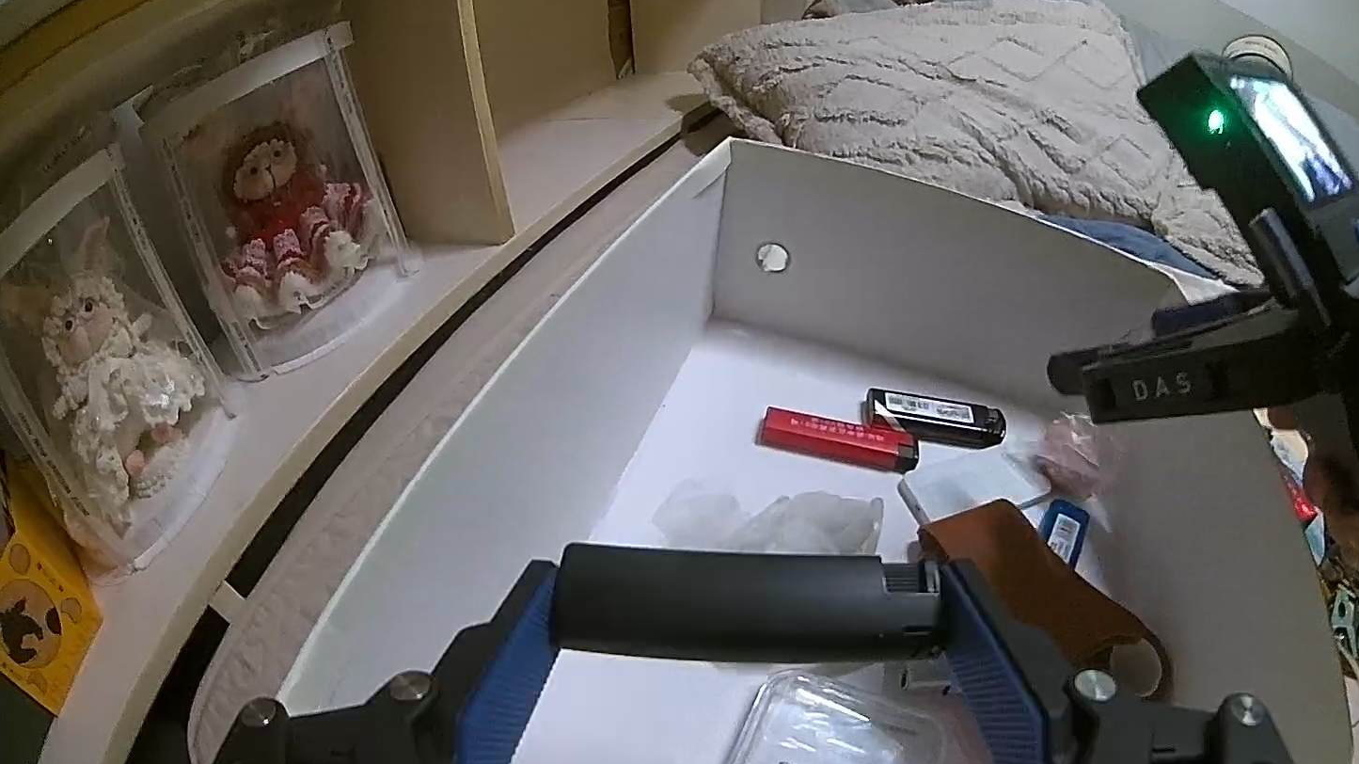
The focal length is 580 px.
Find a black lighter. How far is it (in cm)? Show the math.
Pixel: (743, 606)
Edge pixels: (748, 664), (753, 554)
Size in pixels = √((753 - 748)² + (664 - 554)²) = 110 px
Physical size ≈ 2.1 cm
Depth = focal length × physical size / size in pixels = 580 × 2.1 / 110 = 11.1 cm
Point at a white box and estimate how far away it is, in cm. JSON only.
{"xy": [743, 206], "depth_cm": 30.0}
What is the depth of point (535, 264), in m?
0.445
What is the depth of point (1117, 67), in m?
0.584
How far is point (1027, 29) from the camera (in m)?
0.579
